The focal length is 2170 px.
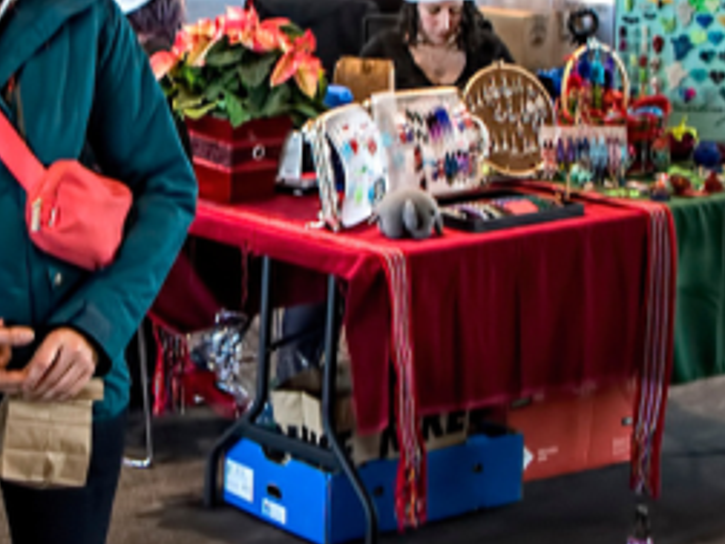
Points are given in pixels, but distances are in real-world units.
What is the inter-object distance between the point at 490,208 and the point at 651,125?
0.63 metres

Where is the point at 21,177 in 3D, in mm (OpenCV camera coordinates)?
(-410, -114, 2587)

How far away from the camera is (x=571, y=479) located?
510cm

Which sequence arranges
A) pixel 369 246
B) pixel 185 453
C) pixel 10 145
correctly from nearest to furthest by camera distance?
1. pixel 10 145
2. pixel 369 246
3. pixel 185 453

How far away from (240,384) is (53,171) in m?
2.39

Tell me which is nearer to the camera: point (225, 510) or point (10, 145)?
point (10, 145)

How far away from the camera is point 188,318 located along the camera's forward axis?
475cm

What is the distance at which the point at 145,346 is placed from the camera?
5.04 metres

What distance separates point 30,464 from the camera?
8.44 ft

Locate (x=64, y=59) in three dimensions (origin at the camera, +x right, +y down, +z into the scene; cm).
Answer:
(-36, -26, 263)

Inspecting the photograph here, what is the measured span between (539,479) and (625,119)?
0.85m

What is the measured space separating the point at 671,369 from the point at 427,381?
689mm

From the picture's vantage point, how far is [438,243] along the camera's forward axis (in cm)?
427

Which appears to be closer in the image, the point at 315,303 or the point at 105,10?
the point at 105,10

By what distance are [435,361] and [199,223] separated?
611 millimetres

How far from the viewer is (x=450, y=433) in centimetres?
478

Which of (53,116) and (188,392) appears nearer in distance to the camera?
(53,116)

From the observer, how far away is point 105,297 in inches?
105

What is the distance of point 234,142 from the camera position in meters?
4.58

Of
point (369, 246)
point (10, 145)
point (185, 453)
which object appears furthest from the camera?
point (185, 453)

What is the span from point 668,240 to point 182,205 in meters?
2.02

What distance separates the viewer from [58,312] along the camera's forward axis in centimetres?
266

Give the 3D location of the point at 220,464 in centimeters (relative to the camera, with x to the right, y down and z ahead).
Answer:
(-32, 43, 482)
